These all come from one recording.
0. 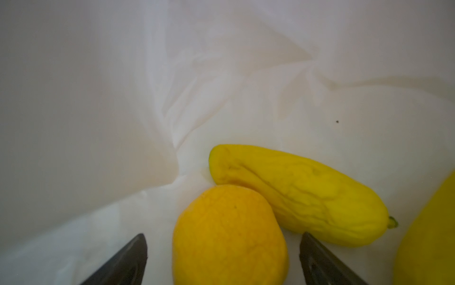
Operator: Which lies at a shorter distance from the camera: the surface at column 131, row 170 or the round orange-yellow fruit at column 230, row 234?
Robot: the round orange-yellow fruit at column 230, row 234
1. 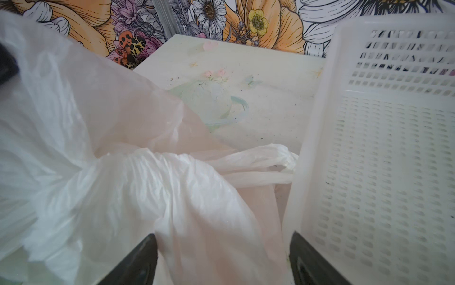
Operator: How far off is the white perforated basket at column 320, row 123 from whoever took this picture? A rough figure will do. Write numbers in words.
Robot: seventeen centimetres
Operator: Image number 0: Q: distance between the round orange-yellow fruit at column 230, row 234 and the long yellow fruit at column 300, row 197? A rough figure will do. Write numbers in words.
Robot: five centimetres
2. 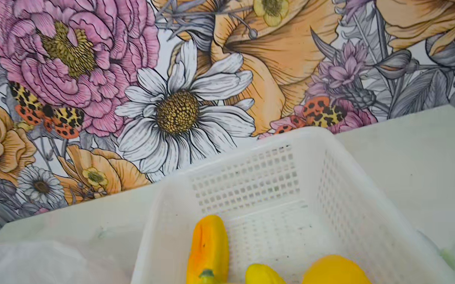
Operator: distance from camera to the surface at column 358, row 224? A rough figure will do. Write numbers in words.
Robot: twenty-seven centimetres
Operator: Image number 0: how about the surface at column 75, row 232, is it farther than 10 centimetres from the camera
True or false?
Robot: true
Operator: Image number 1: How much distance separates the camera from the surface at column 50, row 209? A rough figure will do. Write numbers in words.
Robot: nine centimetres
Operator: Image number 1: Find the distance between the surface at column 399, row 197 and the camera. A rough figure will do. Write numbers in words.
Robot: twenty-one centimetres
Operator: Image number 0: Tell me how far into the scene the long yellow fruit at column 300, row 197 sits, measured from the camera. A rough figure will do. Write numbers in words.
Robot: ten centimetres
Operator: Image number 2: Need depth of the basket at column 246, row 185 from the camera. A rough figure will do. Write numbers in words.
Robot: thirty-nine centimetres
